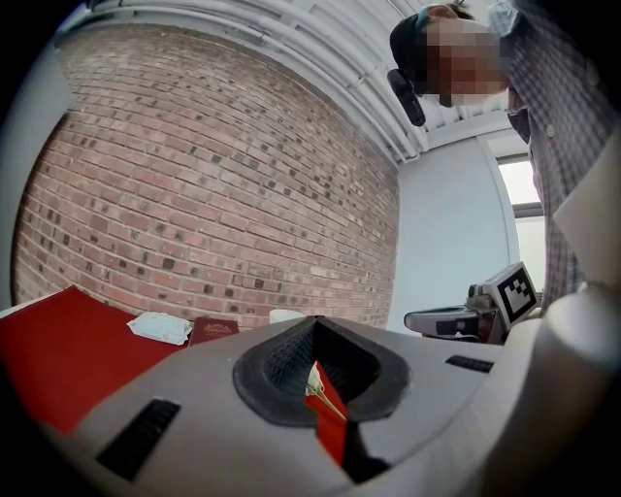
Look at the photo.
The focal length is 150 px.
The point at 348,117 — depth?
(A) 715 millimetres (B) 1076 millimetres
(B)
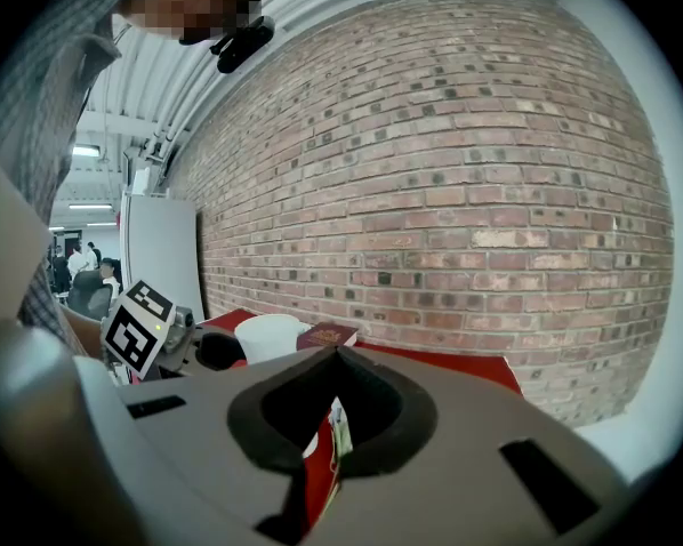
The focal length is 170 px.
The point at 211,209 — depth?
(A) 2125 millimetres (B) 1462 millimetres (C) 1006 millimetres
(C)
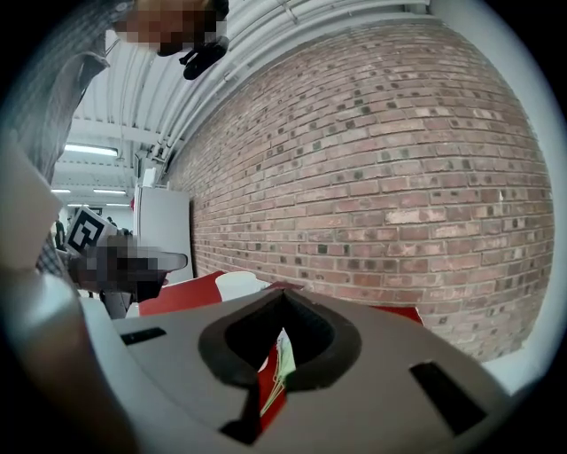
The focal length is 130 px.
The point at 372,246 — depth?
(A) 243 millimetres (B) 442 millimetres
(B)
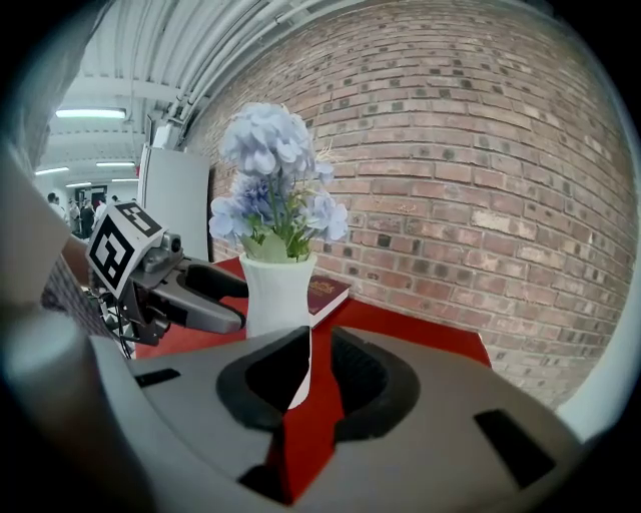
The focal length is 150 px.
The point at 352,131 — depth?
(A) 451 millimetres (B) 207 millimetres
(A)
